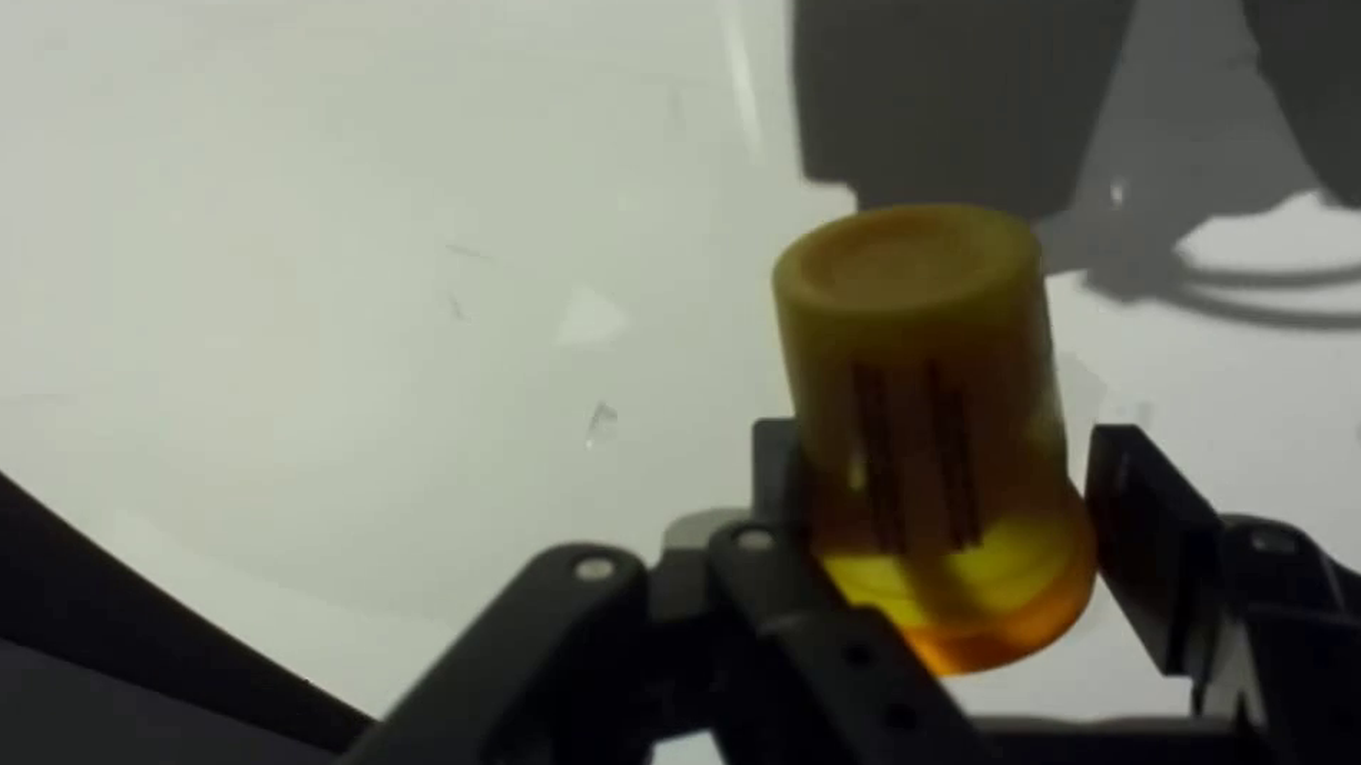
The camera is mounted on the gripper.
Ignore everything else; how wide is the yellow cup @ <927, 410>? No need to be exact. About 4 centimeters
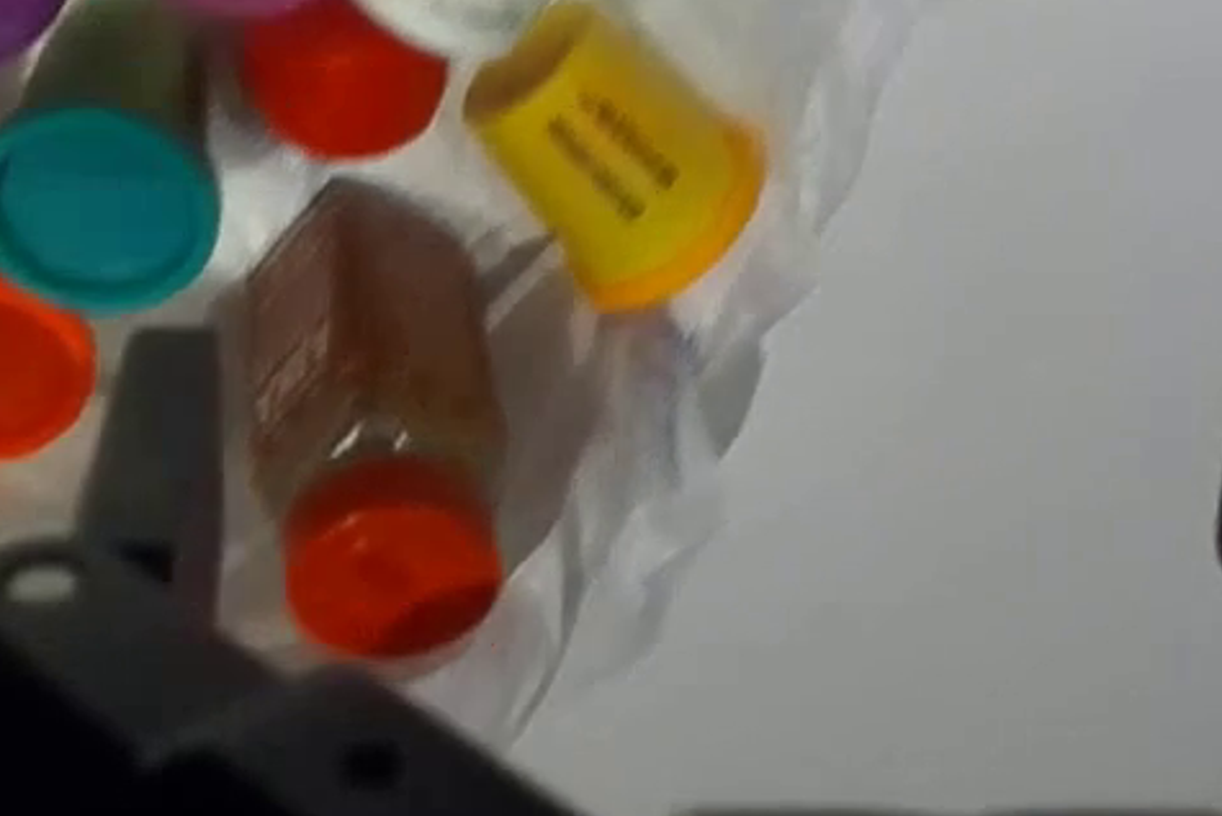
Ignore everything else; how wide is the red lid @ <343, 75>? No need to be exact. About 4 centimeters
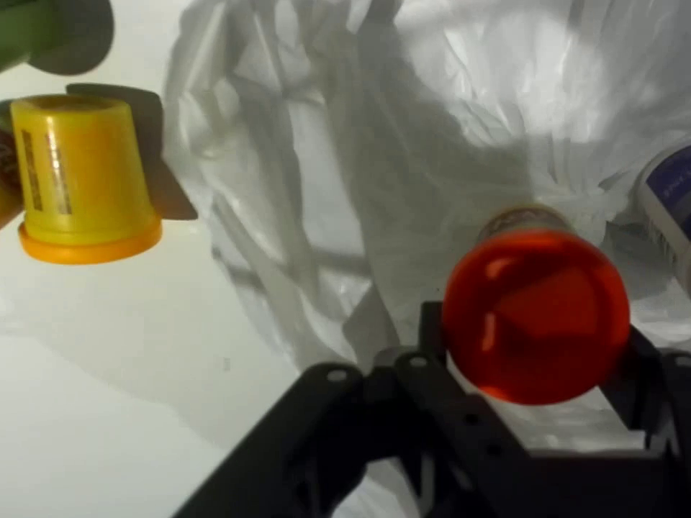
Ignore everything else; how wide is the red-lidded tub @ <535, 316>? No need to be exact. About 5 centimeters
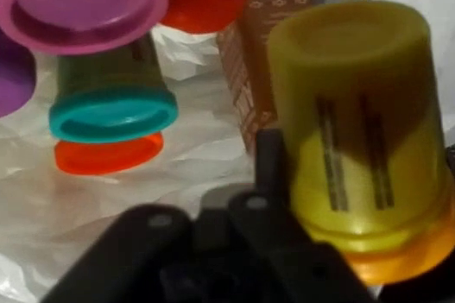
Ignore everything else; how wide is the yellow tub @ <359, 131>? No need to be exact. About 4 centimeters
